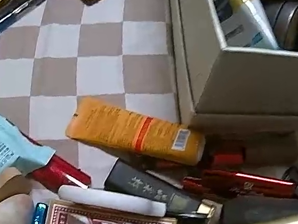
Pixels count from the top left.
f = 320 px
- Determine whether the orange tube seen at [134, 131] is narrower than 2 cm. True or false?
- false
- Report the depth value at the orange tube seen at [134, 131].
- approximately 22.3 cm
